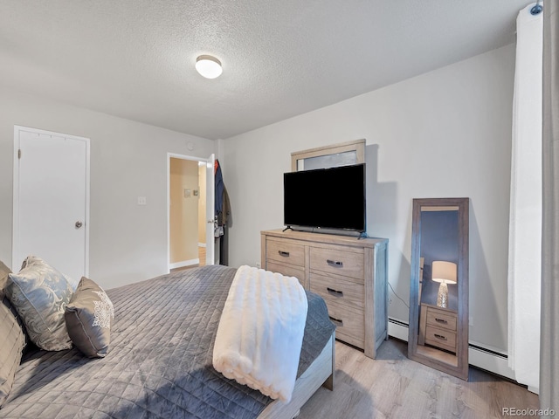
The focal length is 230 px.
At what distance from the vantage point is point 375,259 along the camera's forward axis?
1.90 metres

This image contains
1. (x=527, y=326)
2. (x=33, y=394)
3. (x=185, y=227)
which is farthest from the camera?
(x=185, y=227)

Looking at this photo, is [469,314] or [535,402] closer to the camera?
[535,402]

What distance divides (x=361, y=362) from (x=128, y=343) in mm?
1697

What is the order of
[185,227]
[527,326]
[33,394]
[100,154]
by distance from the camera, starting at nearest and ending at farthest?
[33,394]
[527,326]
[100,154]
[185,227]

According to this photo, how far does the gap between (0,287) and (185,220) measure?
3.91 m

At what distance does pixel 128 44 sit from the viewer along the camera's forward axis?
1.71 metres

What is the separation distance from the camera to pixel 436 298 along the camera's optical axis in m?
1.90

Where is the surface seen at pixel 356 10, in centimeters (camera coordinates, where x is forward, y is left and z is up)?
(143, -48, 122)

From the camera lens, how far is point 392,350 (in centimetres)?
204

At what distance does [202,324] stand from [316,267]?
1305mm

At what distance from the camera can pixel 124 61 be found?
75.0 inches

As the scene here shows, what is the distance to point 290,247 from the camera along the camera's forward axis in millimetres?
2465

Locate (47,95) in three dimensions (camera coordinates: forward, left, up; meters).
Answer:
(2.56, 2.56, 1.26)

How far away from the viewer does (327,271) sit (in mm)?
2172

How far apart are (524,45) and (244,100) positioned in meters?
2.26

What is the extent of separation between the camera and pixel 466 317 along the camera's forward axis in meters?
1.71

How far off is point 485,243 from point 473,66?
1.40 metres

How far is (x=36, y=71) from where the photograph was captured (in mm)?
2070

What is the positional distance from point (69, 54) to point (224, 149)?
2440 mm

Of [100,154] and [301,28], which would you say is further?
[100,154]

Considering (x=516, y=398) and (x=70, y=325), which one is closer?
(x=70, y=325)

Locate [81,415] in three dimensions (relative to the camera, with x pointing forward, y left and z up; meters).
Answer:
(0.67, 0.57, -0.59)
